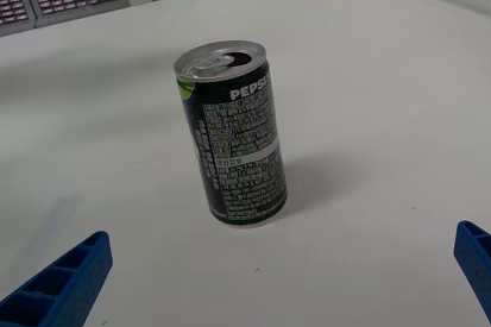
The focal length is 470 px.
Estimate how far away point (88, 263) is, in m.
0.124
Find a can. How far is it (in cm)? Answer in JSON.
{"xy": [232, 131], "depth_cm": 25.7}
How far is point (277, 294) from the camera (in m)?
0.243
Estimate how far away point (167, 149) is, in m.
0.381
